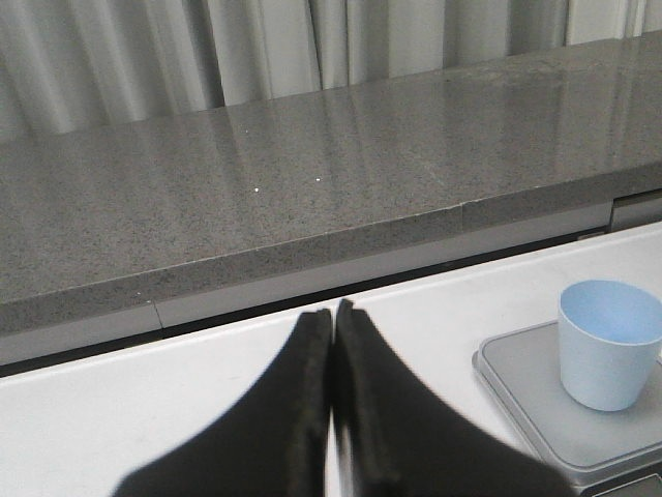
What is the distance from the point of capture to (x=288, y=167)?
76.0cm

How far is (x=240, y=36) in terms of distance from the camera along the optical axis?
1071 mm

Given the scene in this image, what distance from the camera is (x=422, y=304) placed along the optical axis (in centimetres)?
59.5

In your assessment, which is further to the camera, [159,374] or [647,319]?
[159,374]

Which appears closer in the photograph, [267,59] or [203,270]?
[203,270]

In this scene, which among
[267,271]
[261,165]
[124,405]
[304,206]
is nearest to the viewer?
[124,405]

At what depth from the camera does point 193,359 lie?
55.8 centimetres

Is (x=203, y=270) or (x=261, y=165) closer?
(x=203, y=270)

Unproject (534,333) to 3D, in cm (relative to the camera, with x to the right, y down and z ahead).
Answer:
(19.2, 10.3, 48.5)

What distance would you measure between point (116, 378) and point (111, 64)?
28.59 inches

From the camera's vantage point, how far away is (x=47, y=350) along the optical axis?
0.57 metres

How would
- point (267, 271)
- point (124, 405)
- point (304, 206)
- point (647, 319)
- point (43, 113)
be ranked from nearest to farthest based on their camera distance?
point (647, 319) → point (124, 405) → point (267, 271) → point (304, 206) → point (43, 113)

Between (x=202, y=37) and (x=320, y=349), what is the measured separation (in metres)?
1.08

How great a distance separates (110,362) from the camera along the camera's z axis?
568mm

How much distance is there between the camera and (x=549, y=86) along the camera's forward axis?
95.9cm

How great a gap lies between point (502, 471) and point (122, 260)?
575 mm

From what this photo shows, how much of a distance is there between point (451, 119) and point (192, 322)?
1.761 ft

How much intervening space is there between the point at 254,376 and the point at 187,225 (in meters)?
0.21

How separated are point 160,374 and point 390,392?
0.52 meters

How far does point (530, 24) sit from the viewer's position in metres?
1.22

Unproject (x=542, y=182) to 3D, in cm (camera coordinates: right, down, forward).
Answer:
(25.7, -5.2, 62.1)

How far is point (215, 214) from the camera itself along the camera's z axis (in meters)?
0.65

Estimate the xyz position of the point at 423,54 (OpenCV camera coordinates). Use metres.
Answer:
(0.214, -0.399, 1.188)
